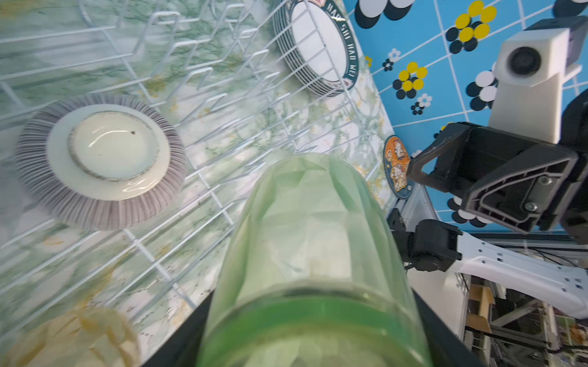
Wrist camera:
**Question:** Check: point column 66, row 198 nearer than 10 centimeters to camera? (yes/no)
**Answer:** no

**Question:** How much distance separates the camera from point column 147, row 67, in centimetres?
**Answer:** approx. 26.1 centimeters

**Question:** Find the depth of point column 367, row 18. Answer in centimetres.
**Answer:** approx. 57.2 centimeters

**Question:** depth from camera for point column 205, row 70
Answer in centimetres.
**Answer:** approx. 29.7 centimeters

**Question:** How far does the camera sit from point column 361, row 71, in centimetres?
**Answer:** approx. 55.8 centimeters

